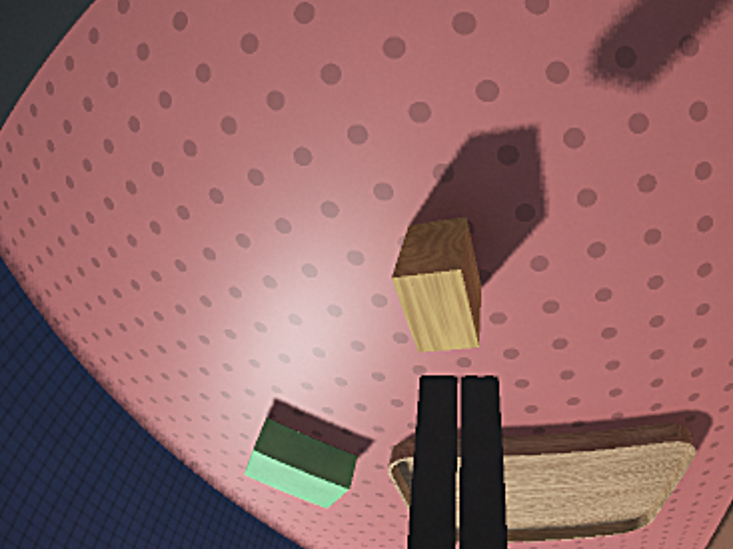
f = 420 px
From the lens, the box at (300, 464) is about 314 mm away.
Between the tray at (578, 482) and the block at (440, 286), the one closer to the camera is the block.
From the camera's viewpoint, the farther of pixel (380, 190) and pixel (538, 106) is pixel (380, 190).
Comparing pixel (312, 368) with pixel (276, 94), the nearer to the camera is pixel (276, 94).
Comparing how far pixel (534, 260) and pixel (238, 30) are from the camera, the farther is pixel (534, 260).
